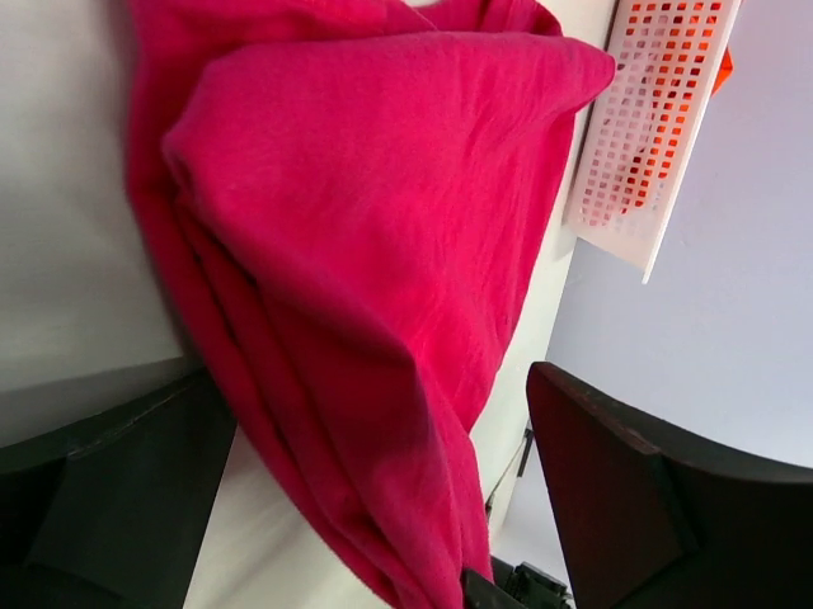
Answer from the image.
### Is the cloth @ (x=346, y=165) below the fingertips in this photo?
No.

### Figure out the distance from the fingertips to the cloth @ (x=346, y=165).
0.060m.

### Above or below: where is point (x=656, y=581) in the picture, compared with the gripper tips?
Below.

